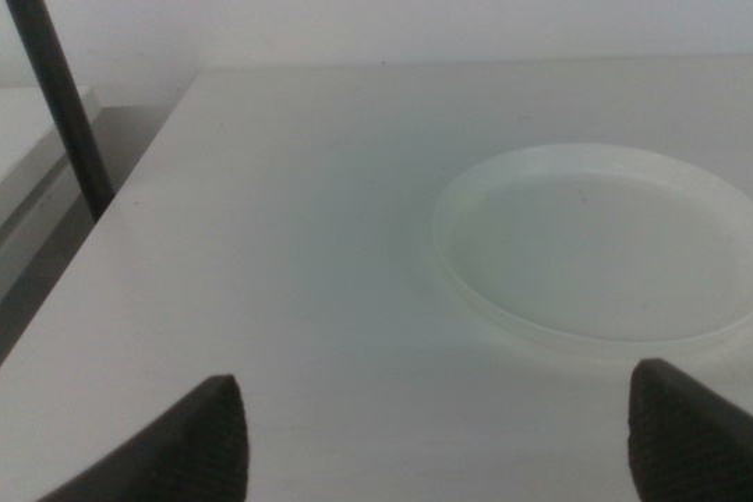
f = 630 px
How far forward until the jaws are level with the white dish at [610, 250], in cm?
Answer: Approximately 24.3 centimeters.
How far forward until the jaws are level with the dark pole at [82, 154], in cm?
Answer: Approximately 30.3 centimeters.
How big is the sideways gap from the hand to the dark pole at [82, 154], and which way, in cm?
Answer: 22.1 centimeters to the left.
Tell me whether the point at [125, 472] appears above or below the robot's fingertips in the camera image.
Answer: Below.
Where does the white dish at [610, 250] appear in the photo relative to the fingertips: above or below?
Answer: Above.
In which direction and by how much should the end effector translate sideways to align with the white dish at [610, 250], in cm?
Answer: 10.6 centimeters to the right.
